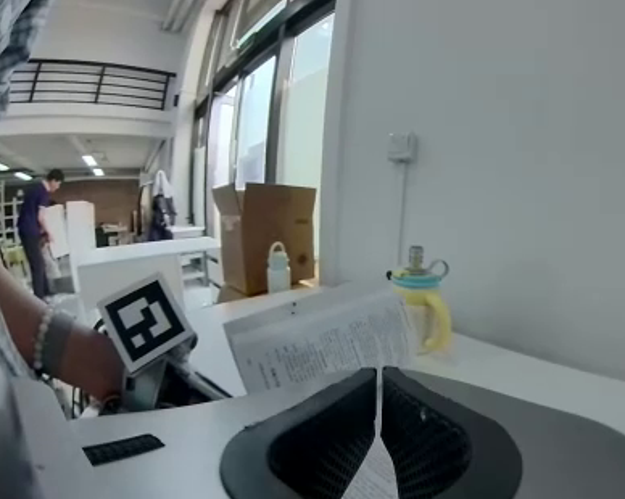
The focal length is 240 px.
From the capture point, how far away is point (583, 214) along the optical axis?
0.329 metres

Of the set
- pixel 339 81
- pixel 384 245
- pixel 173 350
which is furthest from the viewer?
pixel 339 81

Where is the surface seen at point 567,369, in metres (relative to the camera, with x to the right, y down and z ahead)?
(0.488, 0.247, 0.282)

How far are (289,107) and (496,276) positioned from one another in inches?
73.77

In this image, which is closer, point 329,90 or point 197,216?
point 329,90

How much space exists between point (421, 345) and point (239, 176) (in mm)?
2415

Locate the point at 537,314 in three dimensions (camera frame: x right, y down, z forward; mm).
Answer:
(542, 165, 425)

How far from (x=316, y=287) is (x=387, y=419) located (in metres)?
0.870

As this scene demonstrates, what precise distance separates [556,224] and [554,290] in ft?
0.534

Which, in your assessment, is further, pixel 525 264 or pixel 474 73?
pixel 474 73

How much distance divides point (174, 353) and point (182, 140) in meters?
4.552

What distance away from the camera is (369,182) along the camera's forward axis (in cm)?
82.2

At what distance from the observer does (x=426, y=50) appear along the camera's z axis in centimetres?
59.3

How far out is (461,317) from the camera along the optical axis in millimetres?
593

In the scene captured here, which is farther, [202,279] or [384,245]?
[202,279]

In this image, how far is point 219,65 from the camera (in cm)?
295.0

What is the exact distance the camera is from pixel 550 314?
399 millimetres

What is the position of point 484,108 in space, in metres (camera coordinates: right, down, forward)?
(0.435, -0.388, 0.489)

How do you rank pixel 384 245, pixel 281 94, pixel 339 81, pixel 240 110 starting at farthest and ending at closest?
pixel 240 110, pixel 281 94, pixel 339 81, pixel 384 245

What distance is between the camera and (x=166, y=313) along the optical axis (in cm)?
20.3

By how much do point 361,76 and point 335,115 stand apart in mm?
180

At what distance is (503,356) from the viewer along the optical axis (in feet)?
1.245

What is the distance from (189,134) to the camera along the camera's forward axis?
3.845 m
